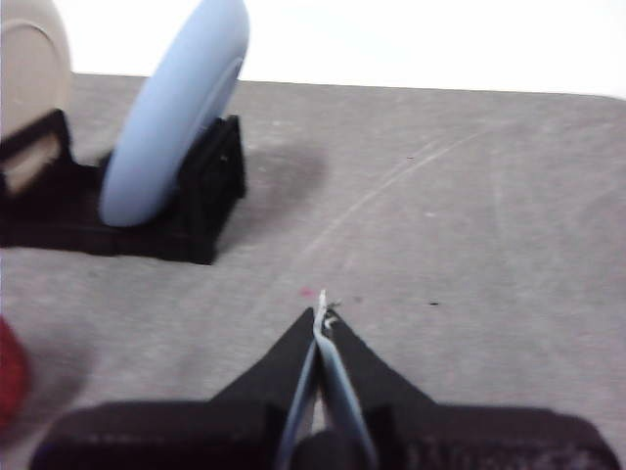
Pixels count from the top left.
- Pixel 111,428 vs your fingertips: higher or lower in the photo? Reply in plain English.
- Pixel 111,428 is lower in the photo.
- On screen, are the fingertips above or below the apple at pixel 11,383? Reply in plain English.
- The fingertips appear above the apple at pixel 11,383 in the 2D image.
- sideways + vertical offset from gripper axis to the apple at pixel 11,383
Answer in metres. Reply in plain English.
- To center the apple at pixel 11,383 on the tool axis, the gripper moves 0.157m to the left and 0.079m down.
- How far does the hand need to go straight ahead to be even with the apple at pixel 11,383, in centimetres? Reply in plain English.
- To be level with the apple at pixel 11,383, the gripper must still advance 6.6cm.
